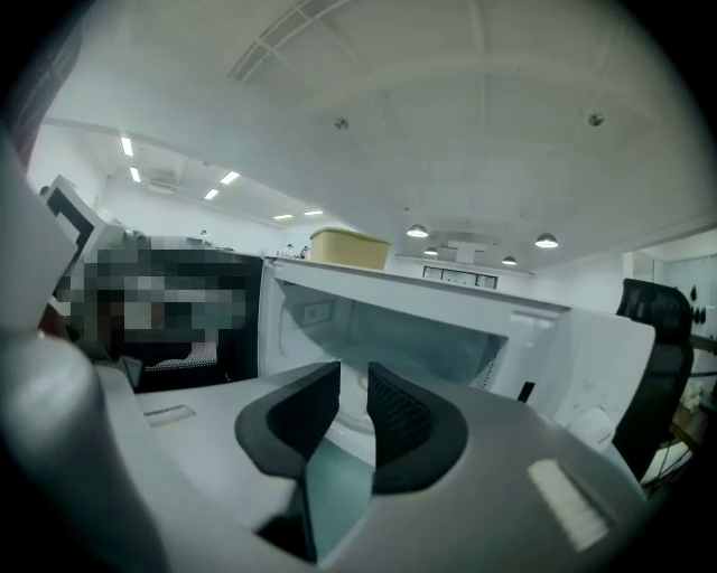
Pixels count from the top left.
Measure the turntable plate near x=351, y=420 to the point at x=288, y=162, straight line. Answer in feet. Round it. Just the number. 11
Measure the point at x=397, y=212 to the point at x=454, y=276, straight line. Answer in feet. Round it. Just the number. 11
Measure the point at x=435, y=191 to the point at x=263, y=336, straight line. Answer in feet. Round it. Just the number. 15
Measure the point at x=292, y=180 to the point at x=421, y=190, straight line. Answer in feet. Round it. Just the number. 10
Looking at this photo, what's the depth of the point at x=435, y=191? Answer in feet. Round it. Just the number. 12
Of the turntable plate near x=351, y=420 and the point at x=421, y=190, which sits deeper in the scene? point at x=421, y=190
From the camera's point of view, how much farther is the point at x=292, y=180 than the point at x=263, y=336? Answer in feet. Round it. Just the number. 8
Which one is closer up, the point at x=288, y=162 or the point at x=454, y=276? point at x=288, y=162
